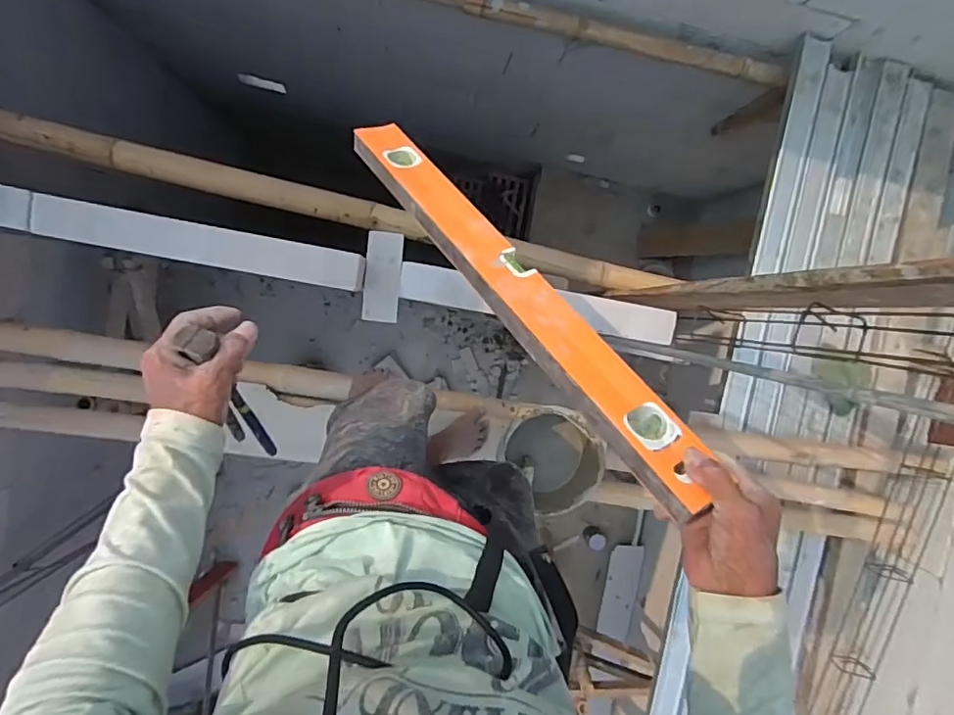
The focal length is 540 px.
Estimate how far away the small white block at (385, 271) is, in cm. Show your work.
Edge pixels: (386, 231), (378, 322)
Actual size ≈ 20.5 cm
Size in pixels = sqrt((386 - 378)^2 + (322 - 231)^2) = 91 px
Depth = focal length * actual size / size in pixels = 540 * 20.5 / 91 = 121.6 cm
